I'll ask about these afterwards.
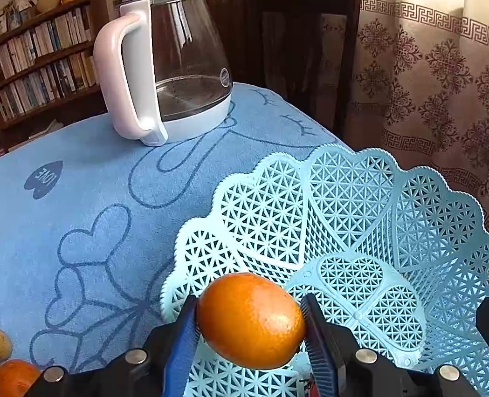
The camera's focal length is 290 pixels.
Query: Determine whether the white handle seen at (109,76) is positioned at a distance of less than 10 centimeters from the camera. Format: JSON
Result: {"answer": false}
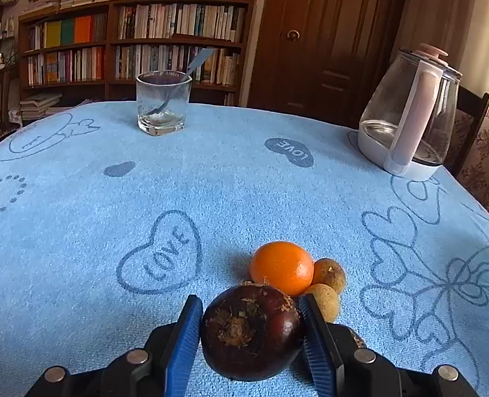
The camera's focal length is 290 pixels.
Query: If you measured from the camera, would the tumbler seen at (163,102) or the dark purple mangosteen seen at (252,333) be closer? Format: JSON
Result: {"answer": "dark purple mangosteen"}
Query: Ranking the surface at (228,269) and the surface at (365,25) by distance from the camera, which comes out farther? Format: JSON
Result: {"answer": "surface at (365,25)"}
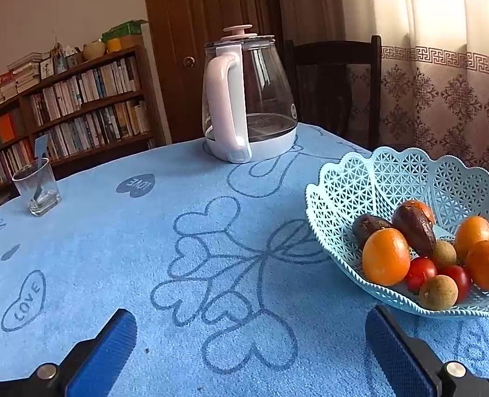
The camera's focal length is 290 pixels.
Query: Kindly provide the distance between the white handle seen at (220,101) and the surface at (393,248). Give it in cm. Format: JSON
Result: {"answer_cm": 25.7}
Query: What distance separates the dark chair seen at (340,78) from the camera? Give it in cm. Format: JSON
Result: {"answer_cm": 104.7}
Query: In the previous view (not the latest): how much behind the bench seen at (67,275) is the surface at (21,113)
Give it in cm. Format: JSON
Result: {"answer_cm": 140.5}
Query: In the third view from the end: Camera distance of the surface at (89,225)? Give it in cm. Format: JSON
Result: {"answer_cm": 23.5}
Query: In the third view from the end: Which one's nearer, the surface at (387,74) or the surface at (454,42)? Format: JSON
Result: {"answer": "surface at (454,42)"}
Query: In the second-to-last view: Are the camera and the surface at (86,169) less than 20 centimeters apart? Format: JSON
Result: {"answer": false}
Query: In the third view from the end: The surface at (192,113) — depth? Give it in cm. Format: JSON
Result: {"answer_cm": 32.0}
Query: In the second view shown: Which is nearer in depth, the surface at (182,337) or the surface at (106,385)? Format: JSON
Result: {"answer": "surface at (106,385)"}
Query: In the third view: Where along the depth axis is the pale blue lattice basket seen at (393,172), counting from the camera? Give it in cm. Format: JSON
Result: {"answer_cm": 27.8}
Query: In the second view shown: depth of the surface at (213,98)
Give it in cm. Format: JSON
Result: {"answer_cm": 162.5}
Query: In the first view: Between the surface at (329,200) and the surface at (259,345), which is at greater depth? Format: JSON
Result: {"answer": "surface at (329,200)"}
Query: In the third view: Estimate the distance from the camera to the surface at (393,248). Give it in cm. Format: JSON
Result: {"answer_cm": 17.5}
